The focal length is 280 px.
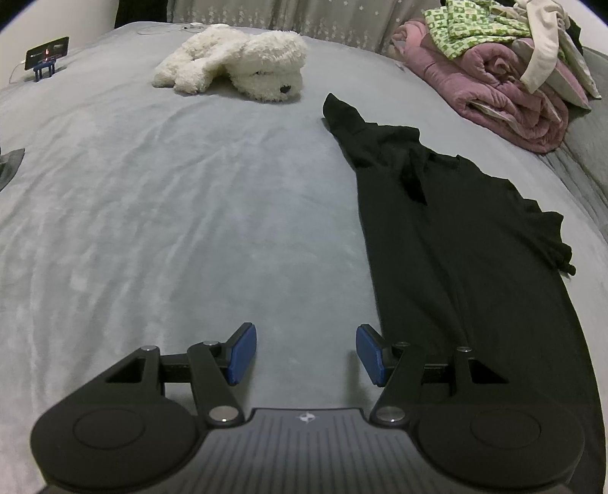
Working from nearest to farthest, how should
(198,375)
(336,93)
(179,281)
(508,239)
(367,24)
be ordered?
(198,375), (179,281), (508,239), (336,93), (367,24)

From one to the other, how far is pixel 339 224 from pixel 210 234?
113mm

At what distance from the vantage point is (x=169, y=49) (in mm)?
555

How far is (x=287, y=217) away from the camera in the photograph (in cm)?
24.1

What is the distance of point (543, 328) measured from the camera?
9.09 inches

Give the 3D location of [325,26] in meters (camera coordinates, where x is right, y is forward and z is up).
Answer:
(0.143, 1.681, 1.894)

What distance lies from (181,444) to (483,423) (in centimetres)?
7.0

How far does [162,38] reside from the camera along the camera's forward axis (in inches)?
26.12

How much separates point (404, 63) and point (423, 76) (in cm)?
30.8

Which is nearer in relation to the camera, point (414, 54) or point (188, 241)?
point (188, 241)

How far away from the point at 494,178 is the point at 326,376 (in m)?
0.47

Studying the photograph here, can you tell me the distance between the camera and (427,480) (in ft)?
0.13

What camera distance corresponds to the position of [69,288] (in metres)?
0.15

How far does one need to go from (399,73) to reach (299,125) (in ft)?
2.61

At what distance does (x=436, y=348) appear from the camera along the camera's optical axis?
190mm

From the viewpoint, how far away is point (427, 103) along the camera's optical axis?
2.099 ft

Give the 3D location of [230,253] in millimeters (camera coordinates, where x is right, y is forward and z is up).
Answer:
(-57, 204, 6)

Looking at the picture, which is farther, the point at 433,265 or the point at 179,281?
the point at 433,265

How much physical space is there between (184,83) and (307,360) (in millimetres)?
431

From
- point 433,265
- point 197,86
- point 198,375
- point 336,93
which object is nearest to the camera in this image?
point 198,375

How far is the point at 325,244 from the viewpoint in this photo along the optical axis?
0.765 feet

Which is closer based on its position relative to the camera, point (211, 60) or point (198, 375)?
point (198, 375)

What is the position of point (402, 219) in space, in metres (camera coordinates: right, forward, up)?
(0.095, 0.270, 0.042)
